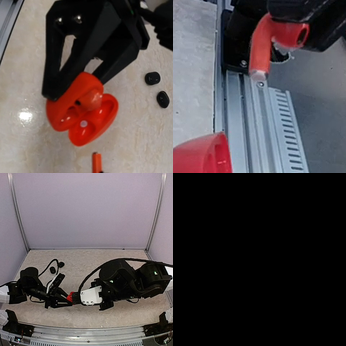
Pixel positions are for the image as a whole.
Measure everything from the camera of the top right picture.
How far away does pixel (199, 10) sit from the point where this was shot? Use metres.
0.624 m

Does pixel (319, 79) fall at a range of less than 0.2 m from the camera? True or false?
false

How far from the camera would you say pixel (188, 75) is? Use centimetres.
45.7 cm

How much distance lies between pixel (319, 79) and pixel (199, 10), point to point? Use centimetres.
28.3 cm

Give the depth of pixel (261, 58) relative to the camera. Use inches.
3.9 in

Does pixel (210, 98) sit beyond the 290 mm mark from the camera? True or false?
true

